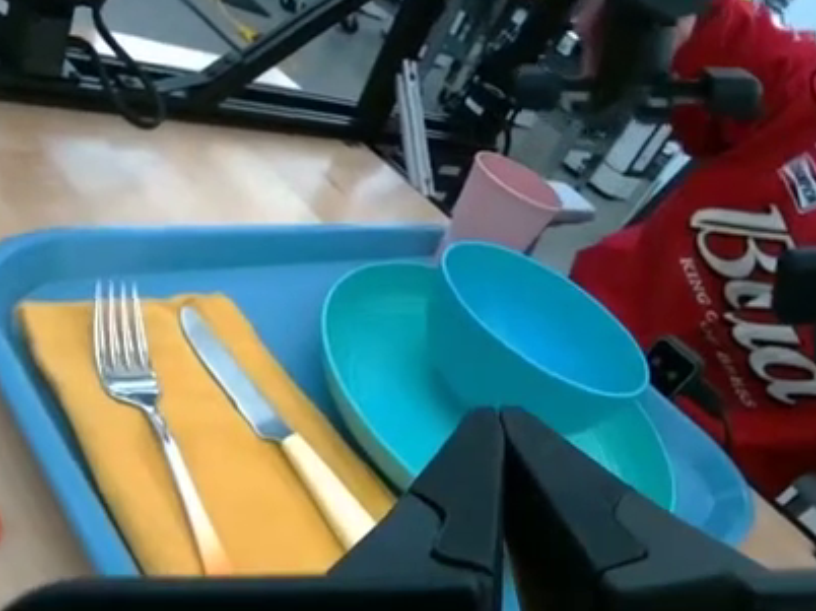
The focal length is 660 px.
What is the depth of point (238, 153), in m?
0.580
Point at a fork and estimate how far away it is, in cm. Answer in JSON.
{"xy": [124, 366], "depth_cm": 31.6}
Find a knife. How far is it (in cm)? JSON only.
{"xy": [350, 520], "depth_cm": 30.7}
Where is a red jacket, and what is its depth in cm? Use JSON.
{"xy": [810, 173], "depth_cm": 57.9}
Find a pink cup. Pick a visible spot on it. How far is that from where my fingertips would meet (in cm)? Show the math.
Where the fingertips would meet: pixel (490, 428), depth ≈ 11.0 cm
Pink cup: pixel (508, 206), depth ≈ 51.4 cm
Ahead = object depth - fingertip depth = 51.4 - 11.0 = 40.4 cm
Right of the fingertips ≈ 5.1 cm
Down from the fingertips ≈ -10.3 cm
Total distance = sqrt(ahead^2 + right^2 + down^2) = sqrt(40.4^2 + 5.1^2 + (-10.3)^2) = 42.0 cm
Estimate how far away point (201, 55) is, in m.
0.638
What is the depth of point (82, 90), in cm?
49.5
